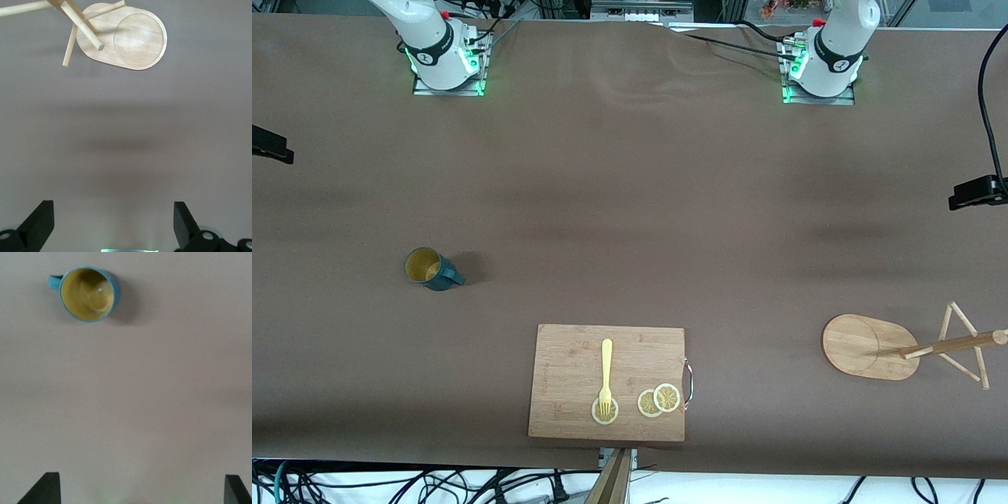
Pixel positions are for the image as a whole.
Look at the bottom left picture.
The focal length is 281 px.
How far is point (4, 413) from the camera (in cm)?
59.6
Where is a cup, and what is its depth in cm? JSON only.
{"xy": [88, 293], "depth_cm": 50.5}
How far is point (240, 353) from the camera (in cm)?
54.2
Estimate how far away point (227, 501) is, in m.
0.14
